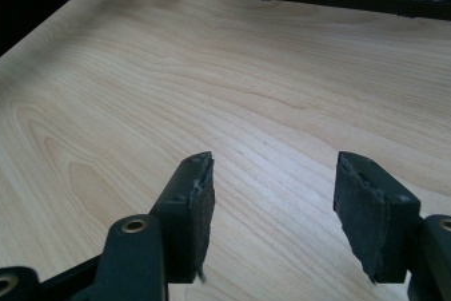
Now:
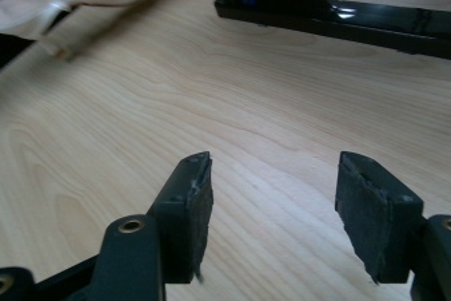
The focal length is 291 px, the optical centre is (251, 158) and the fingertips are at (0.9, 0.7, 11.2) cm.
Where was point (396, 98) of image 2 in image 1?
[398, 57]
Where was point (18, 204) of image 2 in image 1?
[30, 173]
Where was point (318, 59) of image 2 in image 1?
[321, 27]
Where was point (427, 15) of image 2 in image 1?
out of view
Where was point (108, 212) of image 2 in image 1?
[123, 175]
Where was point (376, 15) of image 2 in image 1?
out of view
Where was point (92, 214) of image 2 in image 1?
[107, 178]
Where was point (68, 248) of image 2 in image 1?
[84, 209]
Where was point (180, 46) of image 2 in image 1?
[185, 22]
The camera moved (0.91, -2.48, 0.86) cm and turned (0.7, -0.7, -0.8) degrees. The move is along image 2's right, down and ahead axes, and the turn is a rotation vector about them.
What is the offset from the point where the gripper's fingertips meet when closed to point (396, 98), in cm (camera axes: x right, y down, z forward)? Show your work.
Same point in image 1: (398, 57)
Lens distortion: small
Corrected for the turn = (398, 57) rotated by (-0.7, 0.7, 0.8) degrees = (403, 62)
Parallax in y = 62 - 98 = -36 px
Pixels from centre = 62 - 158 = -96 px
Depth = (focal length * move down - pixels from centre * move ahead) / parallax = (291 * (-2.48) - (-96) * 0.86) / (-36) = (-721.68 - (-82.56)) / (-36) = -639.12 / (-36) = 17.8 cm
Right of the camera = (x - centre x) * depth / focal length = (396 - 251) * 17.8 / 291 = 8.9 cm
Down from the camera = (y - centre y) * depth / focal length = (98 - 158) * 17.8 / 291 = -3.7 cm
From the fingertips = (right, down, depth) - fingertips = (8.9, -3.7, 17.8) - (0.9, 0.7, 11.2) = (8.0, -4.4, 6.6) cm
Between the fingers? no
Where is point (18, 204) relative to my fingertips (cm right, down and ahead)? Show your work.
Same point in image 1: (30, 173)
Lens distortion: small
Corrected for the turn = (30, 173) rotated by (-0.7, 0.7, 0.8) degrees = (35, 173)
Parallax in y = 173 - 204 = -31 px
Pixels from centre = 173 - 158 = 15 px
Depth = (focal length * move down - pixels from centre * move ahead) / parallax = (291 * (-2.48) - 15 * 0.86) / (-31) = (-721.68 - 12.9) / (-31) = -734.58 / (-31) = 23.7 cm
Right of the camera ~ -19.2 cm
Down from the camera ~ 3.7 cm
From the fingertips = (right, down, depth) - fingertips = (-19.2, 3.7, 23.7) - (0.9, 0.7, 11.2) = (-20.1, 3.0, 12.5) cm
Between the fingers? no
